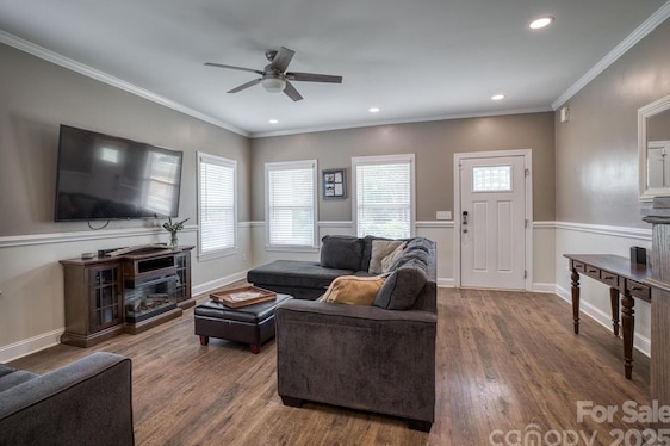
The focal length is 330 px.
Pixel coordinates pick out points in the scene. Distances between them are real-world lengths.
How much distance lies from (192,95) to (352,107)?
7.11 ft

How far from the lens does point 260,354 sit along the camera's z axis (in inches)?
111

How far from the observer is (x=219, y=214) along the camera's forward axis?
533 cm

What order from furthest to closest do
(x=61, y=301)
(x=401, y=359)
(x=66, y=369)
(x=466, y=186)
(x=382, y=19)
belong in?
(x=466, y=186) → (x=61, y=301) → (x=382, y=19) → (x=401, y=359) → (x=66, y=369)

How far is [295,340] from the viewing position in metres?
2.04

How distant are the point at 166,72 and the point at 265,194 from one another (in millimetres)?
2992

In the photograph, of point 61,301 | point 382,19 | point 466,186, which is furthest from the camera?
point 466,186

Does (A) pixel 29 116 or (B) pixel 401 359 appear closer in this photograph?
(B) pixel 401 359

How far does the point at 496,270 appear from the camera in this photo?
5.05m

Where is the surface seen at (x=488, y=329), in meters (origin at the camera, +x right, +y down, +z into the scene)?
(1.55, 1.08, 3.44)

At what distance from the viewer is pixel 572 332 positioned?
133 inches

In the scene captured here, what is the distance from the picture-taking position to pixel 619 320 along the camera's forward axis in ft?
10.6

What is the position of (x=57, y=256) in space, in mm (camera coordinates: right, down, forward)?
(-2642, 322, 2989)

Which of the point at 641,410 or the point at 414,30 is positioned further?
the point at 414,30

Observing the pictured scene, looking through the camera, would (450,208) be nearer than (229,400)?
No

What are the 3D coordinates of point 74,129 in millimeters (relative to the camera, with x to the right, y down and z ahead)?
(-2465, -886, 2953)

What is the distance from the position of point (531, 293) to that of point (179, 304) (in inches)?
189

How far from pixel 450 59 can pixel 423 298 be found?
2.48m

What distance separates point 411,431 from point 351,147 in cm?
448

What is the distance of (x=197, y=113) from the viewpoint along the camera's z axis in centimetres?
471

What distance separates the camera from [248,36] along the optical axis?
2.69 m

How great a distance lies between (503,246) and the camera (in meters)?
5.01

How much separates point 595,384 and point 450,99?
3451 millimetres
